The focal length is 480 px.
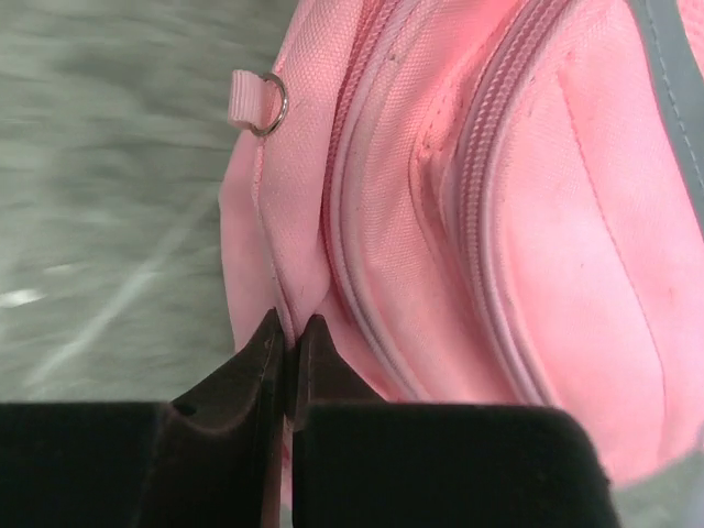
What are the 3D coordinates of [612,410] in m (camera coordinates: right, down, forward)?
(0.085, 0.048, 0.164)

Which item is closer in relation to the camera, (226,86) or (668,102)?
(668,102)

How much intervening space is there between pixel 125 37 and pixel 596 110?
0.467ft

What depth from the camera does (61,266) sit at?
0.157 metres

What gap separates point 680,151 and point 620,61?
0.033 meters

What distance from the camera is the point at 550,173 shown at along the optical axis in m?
0.128

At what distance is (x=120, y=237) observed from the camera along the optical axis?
16.4 cm

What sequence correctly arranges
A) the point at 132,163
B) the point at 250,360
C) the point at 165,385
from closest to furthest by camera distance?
the point at 250,360 → the point at 132,163 → the point at 165,385

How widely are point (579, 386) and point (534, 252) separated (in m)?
0.051

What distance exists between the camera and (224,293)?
0.614 feet

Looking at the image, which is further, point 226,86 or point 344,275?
point 226,86

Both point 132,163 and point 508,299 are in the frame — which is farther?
point 132,163

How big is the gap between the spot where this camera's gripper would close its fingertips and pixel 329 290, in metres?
0.025

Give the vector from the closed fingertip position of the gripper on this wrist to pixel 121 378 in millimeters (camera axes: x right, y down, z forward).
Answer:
(-71, 26, 28)

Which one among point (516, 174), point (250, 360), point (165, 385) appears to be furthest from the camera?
point (165, 385)

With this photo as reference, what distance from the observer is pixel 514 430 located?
3.3cm

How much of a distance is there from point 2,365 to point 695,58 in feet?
0.749

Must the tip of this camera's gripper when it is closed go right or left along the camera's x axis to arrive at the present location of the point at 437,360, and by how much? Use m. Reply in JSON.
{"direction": "right", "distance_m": 0.042}

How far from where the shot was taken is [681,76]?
0.127 metres

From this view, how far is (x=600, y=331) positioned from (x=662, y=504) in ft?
1.143

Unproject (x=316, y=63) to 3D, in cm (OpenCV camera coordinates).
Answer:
(-0.8, -4.3, 10.3)

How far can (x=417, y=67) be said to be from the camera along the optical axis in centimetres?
11.3

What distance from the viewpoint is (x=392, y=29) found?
107mm

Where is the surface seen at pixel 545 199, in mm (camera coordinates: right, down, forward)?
(51, -17, 130)

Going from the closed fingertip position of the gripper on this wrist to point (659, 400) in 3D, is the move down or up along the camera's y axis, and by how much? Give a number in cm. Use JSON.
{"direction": "down", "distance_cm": 2.8}

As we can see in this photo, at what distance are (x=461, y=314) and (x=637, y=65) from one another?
0.251 feet

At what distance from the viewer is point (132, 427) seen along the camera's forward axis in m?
0.031
